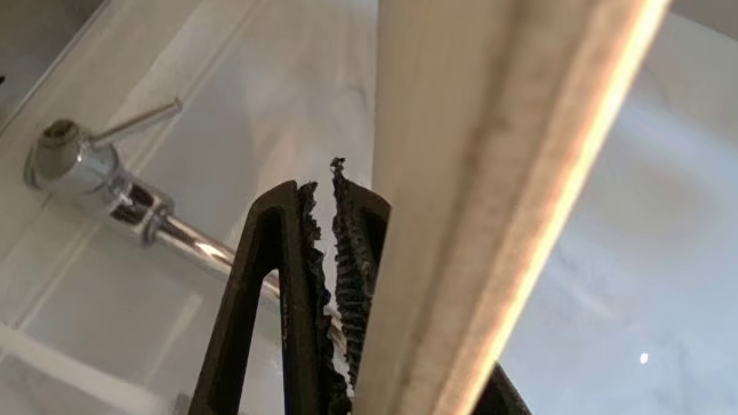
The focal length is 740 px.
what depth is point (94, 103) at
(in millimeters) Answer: Its depth is about 571 millimeters.
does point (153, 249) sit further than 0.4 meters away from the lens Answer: yes
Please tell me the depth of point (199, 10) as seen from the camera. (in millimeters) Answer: Depth: 649 millimeters.
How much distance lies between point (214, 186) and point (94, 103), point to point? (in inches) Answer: approx 4.8 inches
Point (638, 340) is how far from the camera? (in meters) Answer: Estimated at 0.631 meters.
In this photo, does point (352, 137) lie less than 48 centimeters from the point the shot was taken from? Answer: no
